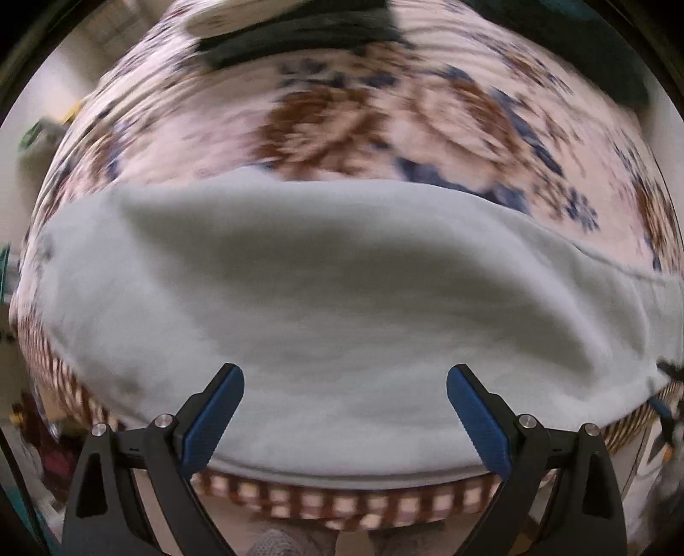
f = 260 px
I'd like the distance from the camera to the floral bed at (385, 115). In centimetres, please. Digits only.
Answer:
23.0
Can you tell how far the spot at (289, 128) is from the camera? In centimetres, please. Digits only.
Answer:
23.2
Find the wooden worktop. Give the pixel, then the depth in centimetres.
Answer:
Not in this picture
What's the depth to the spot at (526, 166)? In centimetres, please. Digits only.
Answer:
21.3
